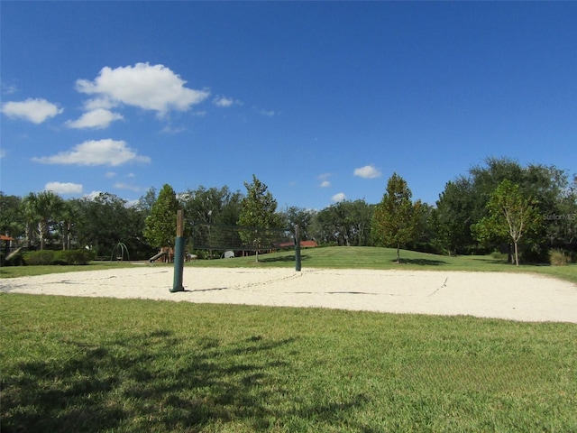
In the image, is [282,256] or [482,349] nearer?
[482,349]

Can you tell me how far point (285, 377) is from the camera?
121 inches

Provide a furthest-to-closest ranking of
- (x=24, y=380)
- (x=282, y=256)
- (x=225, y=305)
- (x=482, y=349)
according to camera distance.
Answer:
(x=282, y=256) → (x=225, y=305) → (x=482, y=349) → (x=24, y=380)

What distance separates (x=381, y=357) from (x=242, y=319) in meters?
2.30

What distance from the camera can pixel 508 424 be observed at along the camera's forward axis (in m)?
2.33

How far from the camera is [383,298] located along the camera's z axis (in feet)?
25.9

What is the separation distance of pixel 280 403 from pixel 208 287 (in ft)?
26.2

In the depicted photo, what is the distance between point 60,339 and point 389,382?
10.9 feet

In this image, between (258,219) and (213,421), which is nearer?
(213,421)

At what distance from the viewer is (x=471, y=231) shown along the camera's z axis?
1289 inches

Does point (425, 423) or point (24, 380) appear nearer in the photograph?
point (425, 423)

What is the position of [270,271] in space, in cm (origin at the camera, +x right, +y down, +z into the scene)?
(-75, 226, 1639)

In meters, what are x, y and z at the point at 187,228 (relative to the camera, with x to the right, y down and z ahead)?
(-7.70, 0.92, 30.59)

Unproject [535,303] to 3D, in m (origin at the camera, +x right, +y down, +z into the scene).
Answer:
(4.38, 1.55, 7.16)

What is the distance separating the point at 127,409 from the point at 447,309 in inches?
209

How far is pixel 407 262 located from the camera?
75.6 ft

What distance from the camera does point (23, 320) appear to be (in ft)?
17.0

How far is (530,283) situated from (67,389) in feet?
37.5

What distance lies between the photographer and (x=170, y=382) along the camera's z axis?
295 centimetres

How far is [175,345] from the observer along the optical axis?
13.0ft

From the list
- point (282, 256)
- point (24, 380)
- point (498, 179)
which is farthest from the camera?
point (498, 179)

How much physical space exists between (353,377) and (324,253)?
87.5 feet

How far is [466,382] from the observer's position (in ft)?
9.89
